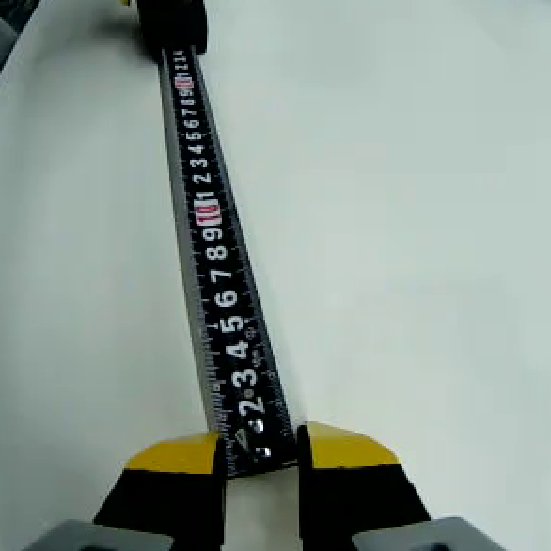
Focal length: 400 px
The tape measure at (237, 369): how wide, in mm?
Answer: 25 mm.
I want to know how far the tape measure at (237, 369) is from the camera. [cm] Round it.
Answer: 13 cm.
